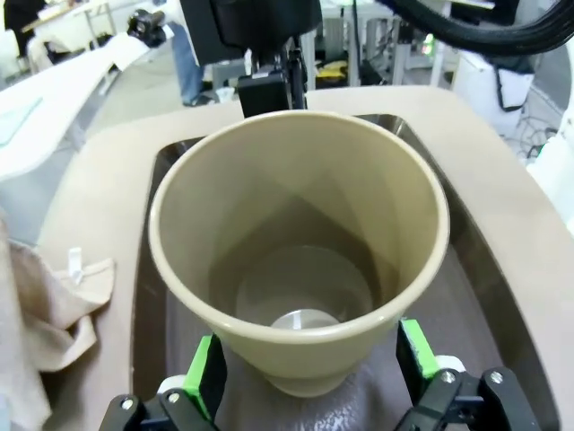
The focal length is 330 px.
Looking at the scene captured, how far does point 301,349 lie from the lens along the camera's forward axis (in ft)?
0.24

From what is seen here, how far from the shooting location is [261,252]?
0.536 ft

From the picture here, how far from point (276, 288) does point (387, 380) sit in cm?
10.9

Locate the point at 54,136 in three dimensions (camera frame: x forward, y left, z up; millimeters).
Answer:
(475, 423, 152)

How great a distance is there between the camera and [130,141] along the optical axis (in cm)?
40.4

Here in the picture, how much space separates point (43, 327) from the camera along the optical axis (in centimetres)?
19.1

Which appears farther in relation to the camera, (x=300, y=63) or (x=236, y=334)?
(x=300, y=63)

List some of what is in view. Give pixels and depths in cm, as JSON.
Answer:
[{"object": "upright brown tumbler", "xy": [301, 241], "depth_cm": 16.7}]

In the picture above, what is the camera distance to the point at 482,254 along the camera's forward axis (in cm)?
23.8

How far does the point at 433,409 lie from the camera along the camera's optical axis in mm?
75

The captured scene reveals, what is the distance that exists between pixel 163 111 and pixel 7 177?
1.84 metres

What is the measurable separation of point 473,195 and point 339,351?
11.98 inches

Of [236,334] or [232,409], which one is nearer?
[236,334]

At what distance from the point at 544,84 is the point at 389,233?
10.612 ft

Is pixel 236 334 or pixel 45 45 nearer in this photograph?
pixel 236 334

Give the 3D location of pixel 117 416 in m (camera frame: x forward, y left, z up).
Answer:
(0.076, 0.051, -0.058)

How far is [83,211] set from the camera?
0.32 metres

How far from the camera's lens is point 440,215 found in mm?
88
